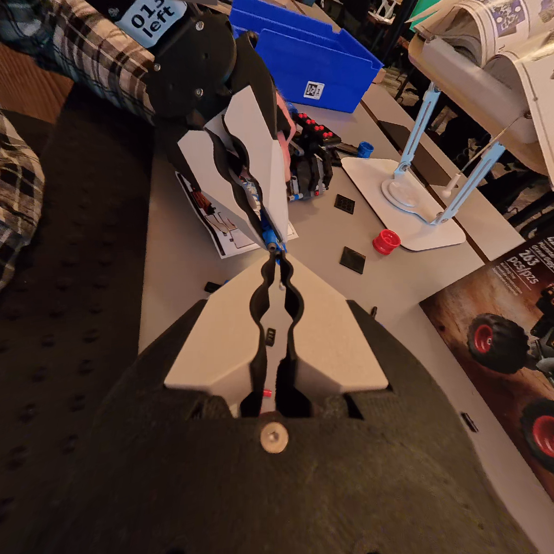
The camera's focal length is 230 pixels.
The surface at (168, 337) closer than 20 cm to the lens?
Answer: Yes.
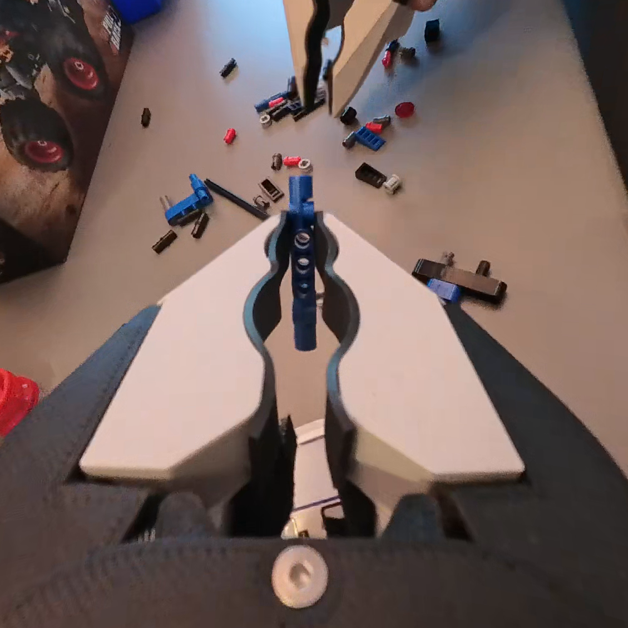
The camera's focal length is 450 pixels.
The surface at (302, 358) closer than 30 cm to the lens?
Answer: Yes.
